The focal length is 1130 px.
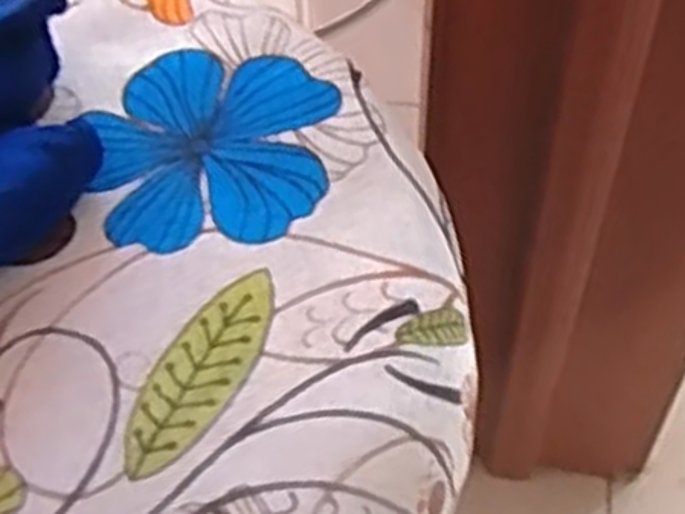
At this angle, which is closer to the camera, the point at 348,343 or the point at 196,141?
the point at 348,343

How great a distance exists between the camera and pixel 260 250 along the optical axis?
0.30 meters

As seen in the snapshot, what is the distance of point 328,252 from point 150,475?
0.252 ft

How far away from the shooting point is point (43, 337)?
0.29 metres

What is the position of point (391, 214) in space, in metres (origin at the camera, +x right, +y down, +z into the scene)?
(0.013, -0.012, 0.312)

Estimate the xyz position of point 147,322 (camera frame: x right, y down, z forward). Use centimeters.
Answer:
(-5.0, 1.7, 28.8)

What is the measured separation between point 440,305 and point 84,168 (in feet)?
0.34

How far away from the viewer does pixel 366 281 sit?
0.980ft

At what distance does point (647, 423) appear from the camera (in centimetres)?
68.8

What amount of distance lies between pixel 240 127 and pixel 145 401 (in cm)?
9.1

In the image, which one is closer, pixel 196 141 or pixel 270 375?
pixel 270 375

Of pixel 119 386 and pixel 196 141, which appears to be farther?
pixel 196 141

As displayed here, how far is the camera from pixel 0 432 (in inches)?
10.69

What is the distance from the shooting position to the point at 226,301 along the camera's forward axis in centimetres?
29.4

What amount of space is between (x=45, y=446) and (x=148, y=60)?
0.13 meters

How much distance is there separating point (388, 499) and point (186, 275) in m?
0.08

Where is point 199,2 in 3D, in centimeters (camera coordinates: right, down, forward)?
(-4.6, -8.2, 35.8)

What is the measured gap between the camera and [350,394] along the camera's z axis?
0.28 meters

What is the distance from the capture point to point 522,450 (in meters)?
0.70

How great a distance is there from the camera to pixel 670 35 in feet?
1.40

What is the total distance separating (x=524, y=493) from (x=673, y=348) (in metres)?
0.16
